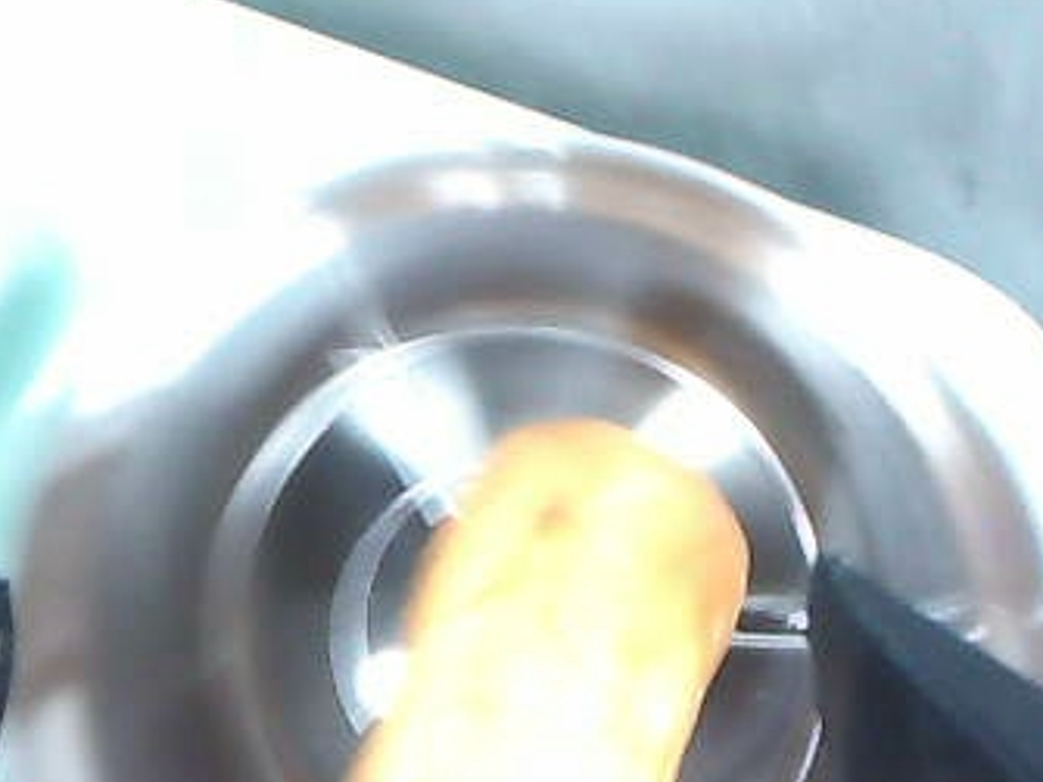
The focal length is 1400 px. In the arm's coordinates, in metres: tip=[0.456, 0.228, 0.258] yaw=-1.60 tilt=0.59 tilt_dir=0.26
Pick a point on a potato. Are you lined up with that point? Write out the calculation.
Potato: pixel (580, 590)
Going straight down, the gripper lands at: (504, 591)
Offset right in the image ≈ 0.009 m
Offset up in the image ≈ -0.001 m
Image right, in the arm's axes = (cos(yaw), sin(yaw)) = (cos(-1.60), sin(-1.60)) = (-0.029, -1.000)
Image up, in the arm's axes = (-sin(yaw), cos(yaw)) = (1.000, -0.029)
Move = offset right × image right + offset up × image up = 0.009 × (-0.029, -1.000) + (-0.001) × (1.000, -0.029) = (-0.001, -0.009) m
Goal = tip + move = (0.456, 0.228) + (-0.001, -0.009) = (0.455, 0.219) m
Length of the move = √((-0.001)² + (-0.009)²) = 0.009 m
Lined up (within 0.02 m)? 0.009 < 0.02, so yes
